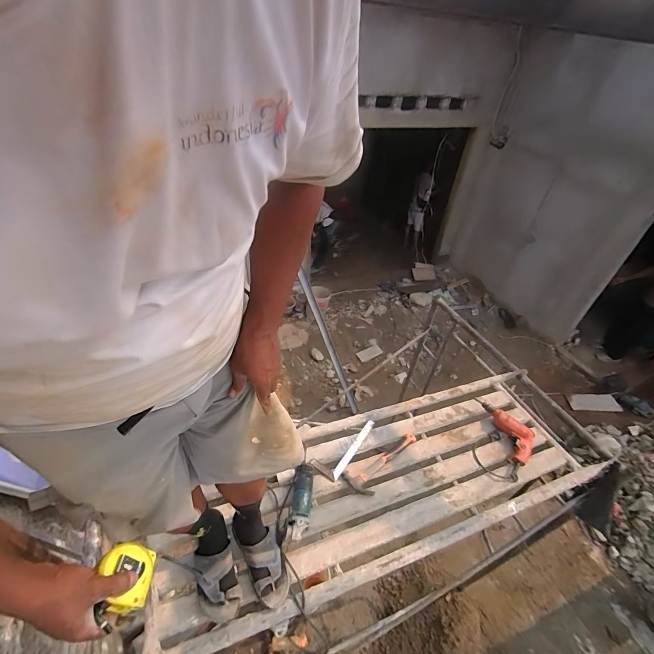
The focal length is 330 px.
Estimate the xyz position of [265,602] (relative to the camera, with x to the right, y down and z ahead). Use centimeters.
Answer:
(-15.9, 71.7, 81.5)

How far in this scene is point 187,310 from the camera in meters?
0.28

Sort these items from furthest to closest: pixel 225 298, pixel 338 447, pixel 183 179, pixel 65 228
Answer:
pixel 338 447
pixel 225 298
pixel 183 179
pixel 65 228

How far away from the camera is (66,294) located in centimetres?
17.7

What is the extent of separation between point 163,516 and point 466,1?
1.54 m

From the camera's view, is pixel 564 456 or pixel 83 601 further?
pixel 564 456

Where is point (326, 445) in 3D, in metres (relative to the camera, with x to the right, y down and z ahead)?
(-0.004, 0.446, 1.196)

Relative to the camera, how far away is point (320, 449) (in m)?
1.18

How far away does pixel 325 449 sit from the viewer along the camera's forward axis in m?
1.19

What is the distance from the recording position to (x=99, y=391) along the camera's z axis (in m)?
0.27

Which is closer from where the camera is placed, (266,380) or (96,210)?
(96,210)

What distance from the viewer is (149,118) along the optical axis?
159 millimetres

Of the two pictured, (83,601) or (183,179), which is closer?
(183,179)

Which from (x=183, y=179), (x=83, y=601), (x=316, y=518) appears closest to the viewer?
(x=183, y=179)

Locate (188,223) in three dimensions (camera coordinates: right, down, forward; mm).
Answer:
(-94, -69, 224)

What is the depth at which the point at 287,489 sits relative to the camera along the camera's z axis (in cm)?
105.1

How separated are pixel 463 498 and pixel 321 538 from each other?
1.632 ft

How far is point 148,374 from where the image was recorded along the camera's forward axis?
28.1 centimetres

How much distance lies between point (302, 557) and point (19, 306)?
3.364ft

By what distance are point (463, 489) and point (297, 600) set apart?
638 mm

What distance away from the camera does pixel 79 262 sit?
17.3 cm

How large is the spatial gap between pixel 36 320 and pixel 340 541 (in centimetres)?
104.2

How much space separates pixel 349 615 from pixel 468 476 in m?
1.68
